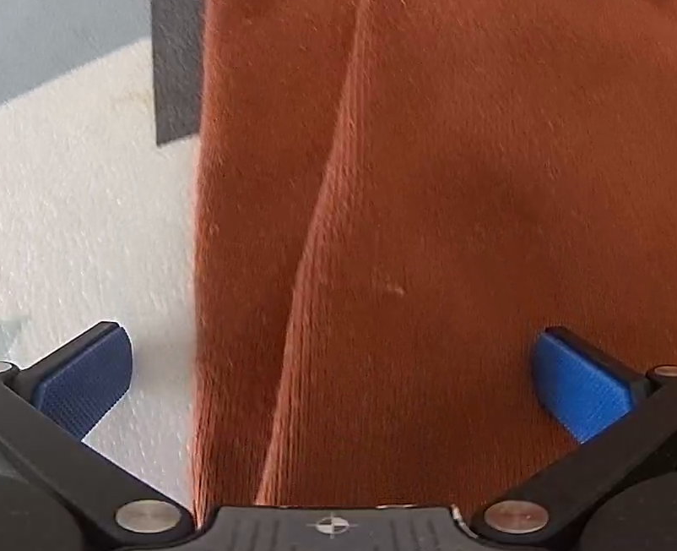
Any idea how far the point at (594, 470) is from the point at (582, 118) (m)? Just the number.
0.117

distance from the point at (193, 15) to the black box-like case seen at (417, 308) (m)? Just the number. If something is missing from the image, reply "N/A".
N/A

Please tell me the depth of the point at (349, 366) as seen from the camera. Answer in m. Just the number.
0.137

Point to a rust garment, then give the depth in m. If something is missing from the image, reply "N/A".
(624, 100), 0.165 meters

